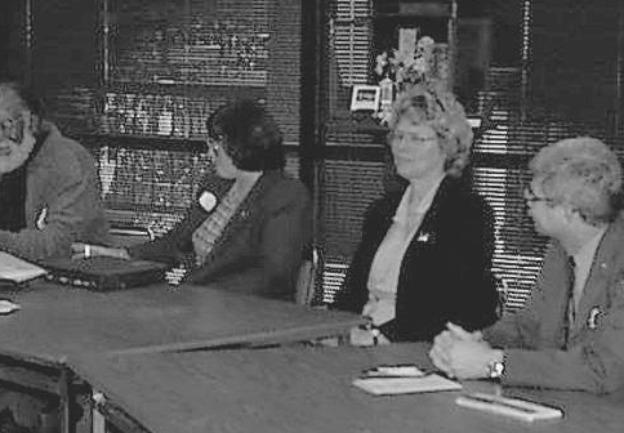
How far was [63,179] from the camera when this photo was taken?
17.0ft

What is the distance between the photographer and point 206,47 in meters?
6.83

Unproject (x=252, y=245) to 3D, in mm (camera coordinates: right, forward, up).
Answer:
(-183, 4726, -89)

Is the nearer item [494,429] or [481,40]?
[494,429]

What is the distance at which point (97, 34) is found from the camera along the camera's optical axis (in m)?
7.07

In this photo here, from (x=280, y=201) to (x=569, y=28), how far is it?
6.08ft

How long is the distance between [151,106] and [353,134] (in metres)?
1.04

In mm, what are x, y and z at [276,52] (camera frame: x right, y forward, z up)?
(-153, 6671, 708)

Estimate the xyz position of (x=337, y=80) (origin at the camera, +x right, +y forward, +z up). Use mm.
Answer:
(105, 6501, 570)

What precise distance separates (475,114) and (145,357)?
2.78 meters

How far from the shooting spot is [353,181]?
6.56 meters

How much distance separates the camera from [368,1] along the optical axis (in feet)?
20.9

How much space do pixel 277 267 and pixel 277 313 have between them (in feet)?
1.92

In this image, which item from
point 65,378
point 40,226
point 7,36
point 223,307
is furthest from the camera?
point 7,36

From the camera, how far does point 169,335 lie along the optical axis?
3.71 m

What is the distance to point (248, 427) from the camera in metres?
2.79

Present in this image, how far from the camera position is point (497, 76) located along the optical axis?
6.16 m

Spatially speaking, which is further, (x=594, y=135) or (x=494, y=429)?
(x=594, y=135)

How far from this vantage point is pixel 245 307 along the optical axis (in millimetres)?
4118

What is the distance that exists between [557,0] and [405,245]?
80.8 inches

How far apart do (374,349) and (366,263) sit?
3.17ft

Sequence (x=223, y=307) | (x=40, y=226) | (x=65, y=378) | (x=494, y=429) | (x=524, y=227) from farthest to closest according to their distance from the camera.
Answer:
(x=524, y=227) > (x=40, y=226) > (x=223, y=307) > (x=65, y=378) > (x=494, y=429)

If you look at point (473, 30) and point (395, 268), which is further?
point (473, 30)
